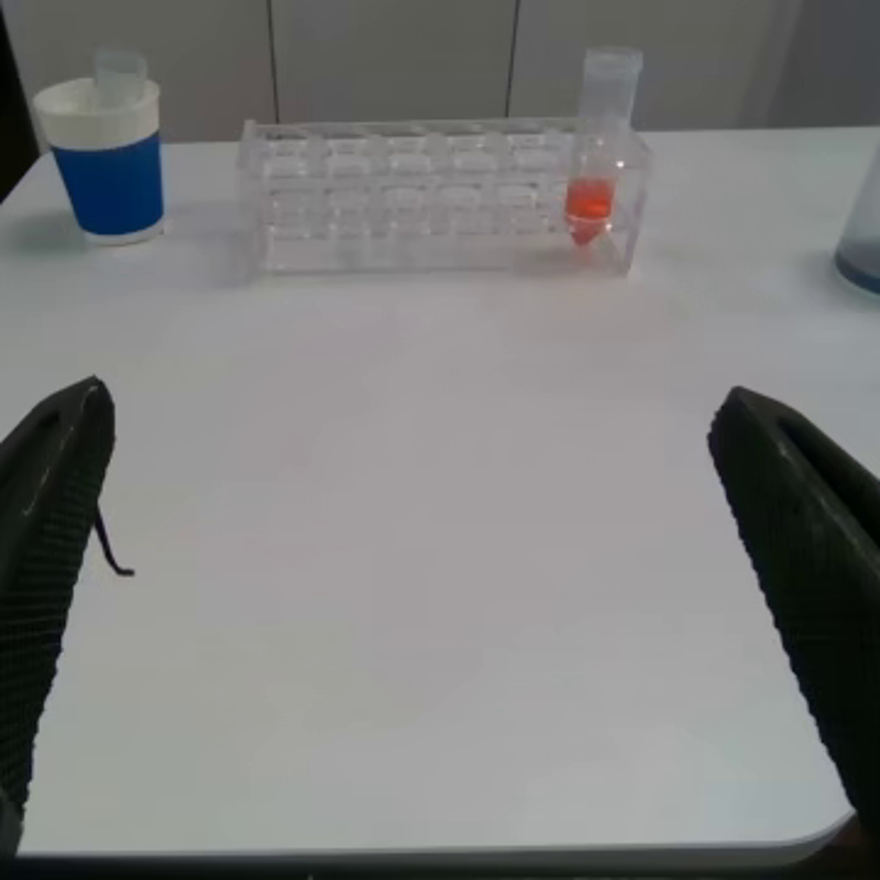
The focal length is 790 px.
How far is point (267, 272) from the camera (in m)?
0.499
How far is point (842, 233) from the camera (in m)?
0.483
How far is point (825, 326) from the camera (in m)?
0.439
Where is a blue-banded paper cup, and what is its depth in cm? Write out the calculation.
Location: (103, 138)
Opposite edges: (96, 88), (103, 242)
Apparent size = √((103 − 96)² + (242 − 88)²) = 154 px
True size ≈ 10.0 cm
Depth = focal length × true size ÷ apparent size = 790 × 10.0 ÷ 154 = 51.3 cm
